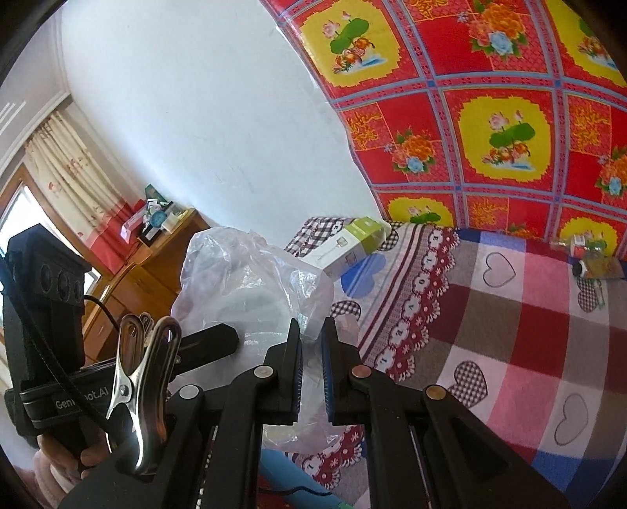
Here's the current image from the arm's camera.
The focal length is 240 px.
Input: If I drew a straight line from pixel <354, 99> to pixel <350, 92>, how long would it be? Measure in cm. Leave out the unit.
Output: 1.1
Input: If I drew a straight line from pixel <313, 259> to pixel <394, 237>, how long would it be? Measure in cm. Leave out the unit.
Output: 13.8
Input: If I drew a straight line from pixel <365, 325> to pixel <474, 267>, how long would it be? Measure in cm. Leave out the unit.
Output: 17.0
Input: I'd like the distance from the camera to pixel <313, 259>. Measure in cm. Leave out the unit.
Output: 38.2
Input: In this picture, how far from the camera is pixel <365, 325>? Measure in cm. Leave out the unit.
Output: 30.7
